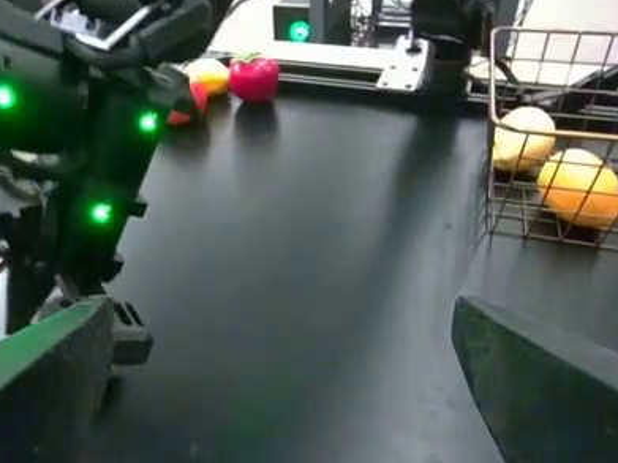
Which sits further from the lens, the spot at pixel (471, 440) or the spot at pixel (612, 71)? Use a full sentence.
Between the spot at pixel (612, 71) and the spot at pixel (471, 440), the one lying at greater depth is the spot at pixel (612, 71).

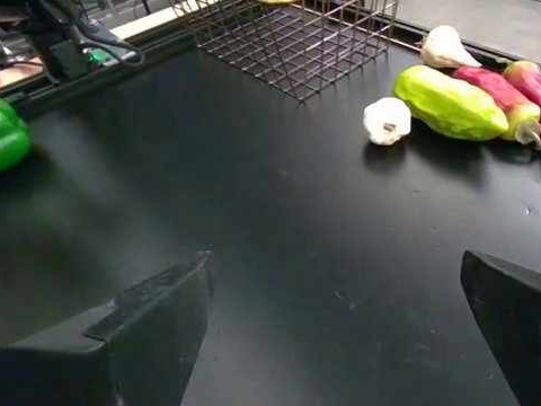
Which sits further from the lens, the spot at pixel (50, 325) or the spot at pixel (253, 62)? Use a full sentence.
Between the spot at pixel (253, 62) and the spot at pixel (50, 325), the one lying at greater depth is the spot at pixel (253, 62).

